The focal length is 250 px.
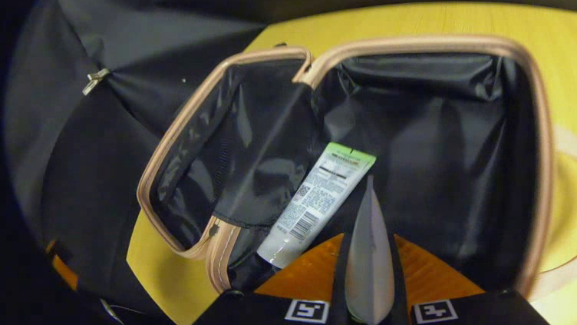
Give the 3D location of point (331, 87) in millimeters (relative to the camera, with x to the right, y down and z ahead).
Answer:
(48, -98, 271)

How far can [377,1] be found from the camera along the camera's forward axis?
0.33 meters

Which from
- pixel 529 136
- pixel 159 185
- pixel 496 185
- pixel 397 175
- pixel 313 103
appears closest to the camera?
pixel 529 136

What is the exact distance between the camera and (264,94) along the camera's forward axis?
0.31 m

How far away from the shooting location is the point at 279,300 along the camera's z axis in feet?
0.25

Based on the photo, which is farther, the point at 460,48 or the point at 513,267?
the point at 460,48

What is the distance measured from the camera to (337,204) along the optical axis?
0.22 m

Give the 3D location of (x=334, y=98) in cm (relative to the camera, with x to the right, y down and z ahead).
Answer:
(5.2, -8.4, 27.5)

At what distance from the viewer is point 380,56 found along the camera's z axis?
22.2cm

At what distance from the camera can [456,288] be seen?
67 mm

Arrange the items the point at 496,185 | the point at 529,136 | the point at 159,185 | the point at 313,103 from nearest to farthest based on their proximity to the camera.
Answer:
the point at 529,136 → the point at 496,185 → the point at 313,103 → the point at 159,185

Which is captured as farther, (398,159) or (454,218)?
(398,159)

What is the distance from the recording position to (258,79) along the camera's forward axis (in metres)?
0.33

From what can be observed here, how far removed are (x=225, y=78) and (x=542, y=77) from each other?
443 mm

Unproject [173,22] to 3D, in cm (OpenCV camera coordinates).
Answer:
(-34.9, -39.1, 51.7)

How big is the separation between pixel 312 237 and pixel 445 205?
12.2 centimetres

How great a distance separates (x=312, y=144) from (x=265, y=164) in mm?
61

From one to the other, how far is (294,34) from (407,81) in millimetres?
351

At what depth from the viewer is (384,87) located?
250 millimetres

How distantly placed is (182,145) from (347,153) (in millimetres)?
269

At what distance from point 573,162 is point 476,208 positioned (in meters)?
0.12

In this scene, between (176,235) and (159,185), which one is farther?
(159,185)

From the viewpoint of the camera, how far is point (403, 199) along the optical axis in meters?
0.20
